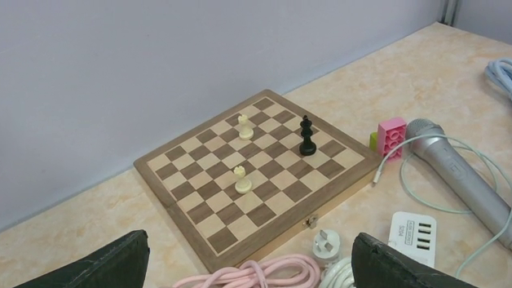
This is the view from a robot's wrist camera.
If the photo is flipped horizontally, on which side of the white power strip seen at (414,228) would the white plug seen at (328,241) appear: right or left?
Right.
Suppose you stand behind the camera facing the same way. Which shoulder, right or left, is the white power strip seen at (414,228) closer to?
Right.
